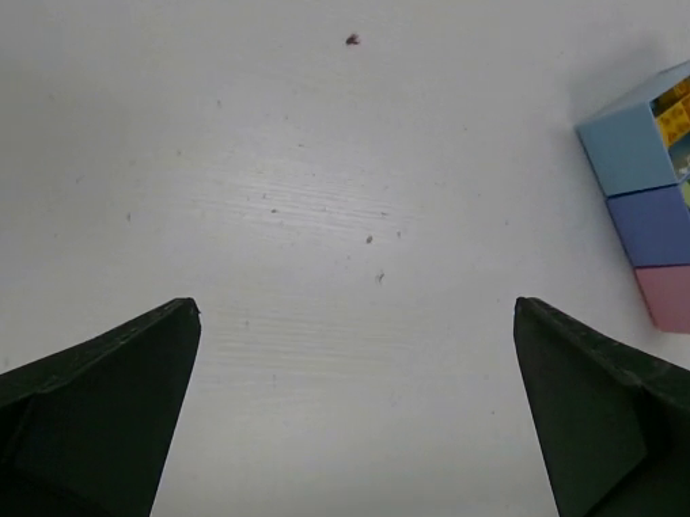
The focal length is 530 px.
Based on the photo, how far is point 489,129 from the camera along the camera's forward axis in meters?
0.427

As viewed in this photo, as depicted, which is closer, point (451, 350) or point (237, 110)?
point (237, 110)

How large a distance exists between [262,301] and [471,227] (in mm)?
177

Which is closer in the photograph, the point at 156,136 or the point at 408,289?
the point at 156,136

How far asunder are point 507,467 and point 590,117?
322 millimetres

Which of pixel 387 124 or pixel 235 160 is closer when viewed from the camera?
pixel 235 160

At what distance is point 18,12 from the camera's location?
285 mm

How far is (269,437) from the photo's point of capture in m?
0.330

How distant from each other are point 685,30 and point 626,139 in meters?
0.251

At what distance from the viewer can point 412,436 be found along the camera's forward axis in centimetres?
37.5

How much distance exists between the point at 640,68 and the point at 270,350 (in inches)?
18.68

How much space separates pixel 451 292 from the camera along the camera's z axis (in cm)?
39.9

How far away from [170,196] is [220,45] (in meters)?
0.101

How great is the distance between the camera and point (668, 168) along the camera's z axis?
1.376 feet

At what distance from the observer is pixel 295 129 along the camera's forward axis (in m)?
0.351

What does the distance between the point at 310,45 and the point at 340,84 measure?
0.107 feet

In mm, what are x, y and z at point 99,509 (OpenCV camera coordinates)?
(-46, 47, 102)

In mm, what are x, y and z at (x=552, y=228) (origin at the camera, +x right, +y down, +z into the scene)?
(180, -26, 452)

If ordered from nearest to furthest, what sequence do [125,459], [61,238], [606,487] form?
[606,487] < [125,459] < [61,238]

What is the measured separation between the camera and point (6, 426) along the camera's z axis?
0.254ft

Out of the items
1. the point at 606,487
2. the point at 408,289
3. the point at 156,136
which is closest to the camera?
the point at 606,487

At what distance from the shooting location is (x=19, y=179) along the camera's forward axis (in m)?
0.281

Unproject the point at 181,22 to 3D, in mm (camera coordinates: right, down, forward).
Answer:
(-99, -143, 323)
